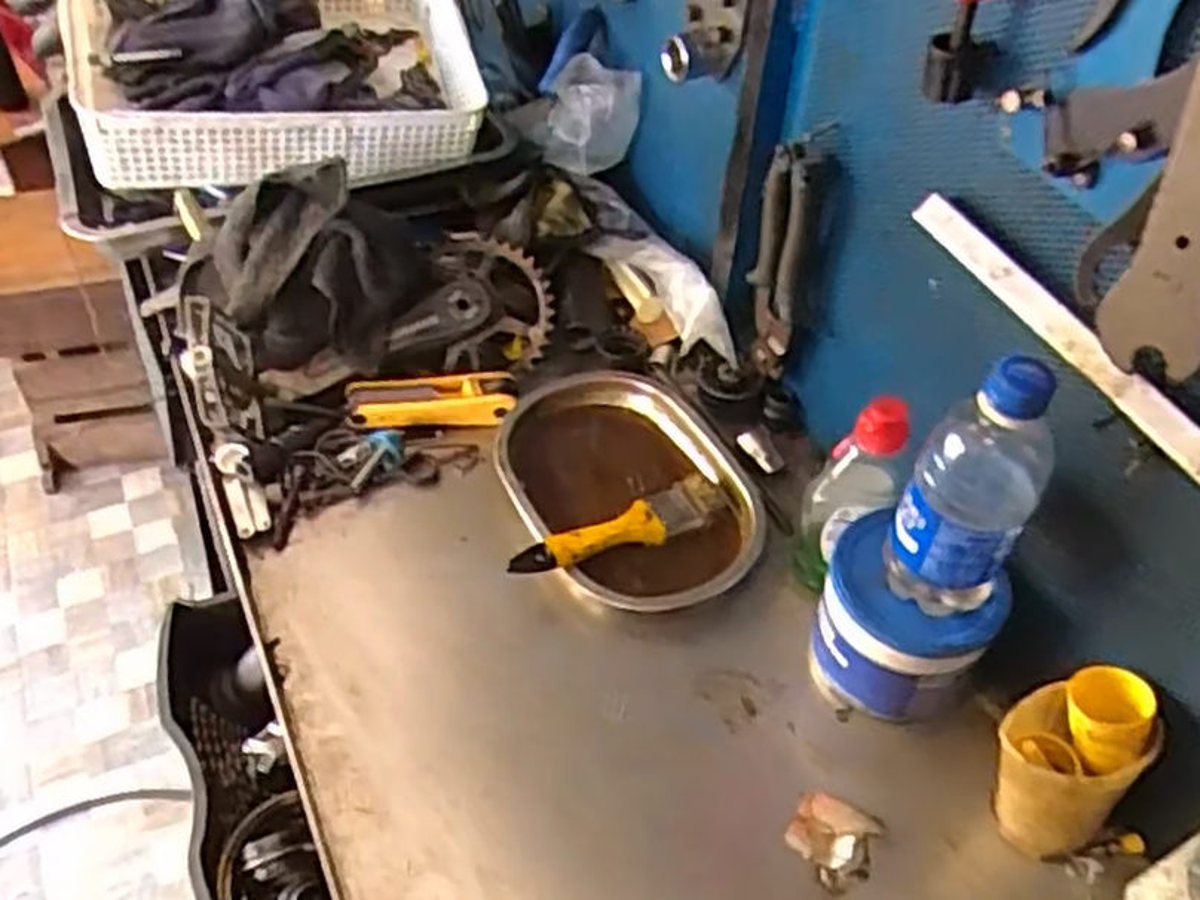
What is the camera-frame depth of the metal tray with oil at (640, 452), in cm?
76.4
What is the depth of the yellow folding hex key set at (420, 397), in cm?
81.1
